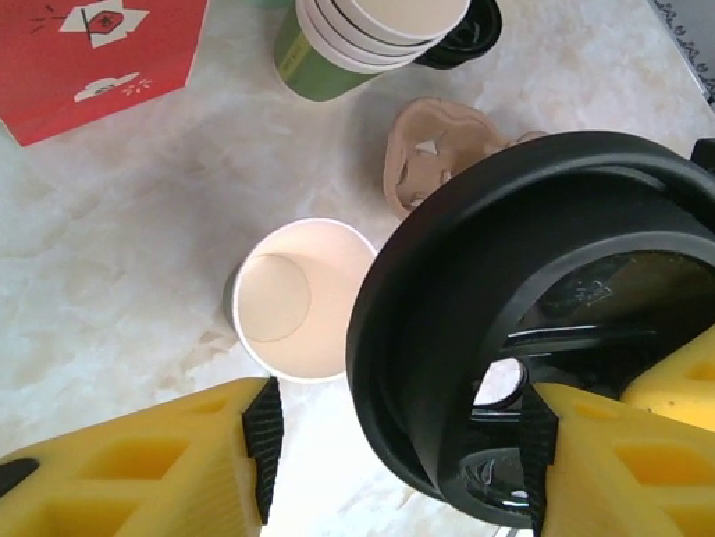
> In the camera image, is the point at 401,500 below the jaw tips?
Yes.
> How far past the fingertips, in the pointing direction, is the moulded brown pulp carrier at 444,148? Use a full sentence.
For the fingertips to be even with the moulded brown pulp carrier at 444,148, the arm must advance 0.376 m.
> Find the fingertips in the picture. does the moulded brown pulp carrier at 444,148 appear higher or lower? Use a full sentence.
In the picture, the moulded brown pulp carrier at 444,148 appears higher than the fingertips.
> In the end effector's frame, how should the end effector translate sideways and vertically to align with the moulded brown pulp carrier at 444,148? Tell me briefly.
Go 0.036 m to the right and 0.089 m down.
